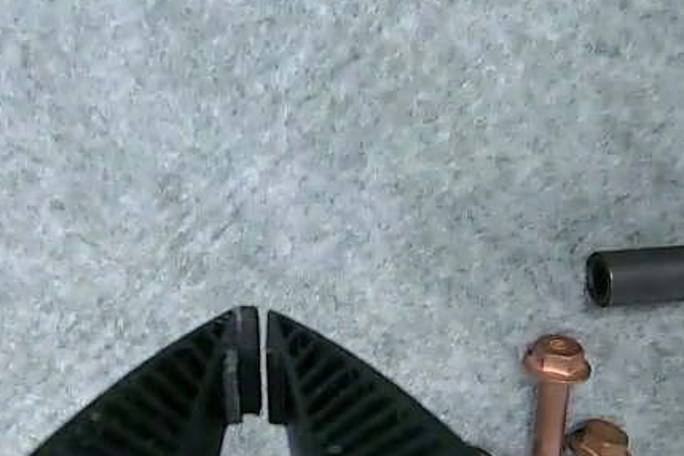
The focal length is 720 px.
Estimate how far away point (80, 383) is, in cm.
23.0
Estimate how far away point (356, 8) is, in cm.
19.8
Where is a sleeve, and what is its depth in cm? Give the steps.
Location: (651, 275)
Endpoints: (649, 247), (653, 304)
Apparent size = √((653 − 649)² + (304 − 247)²) = 57 px
Actual size ≈ 1.7 cm
Distance from the camera = focal length × actual size / apparent size = 720 × 1.7 / 57 = 21.5 cm
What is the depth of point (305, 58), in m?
0.201
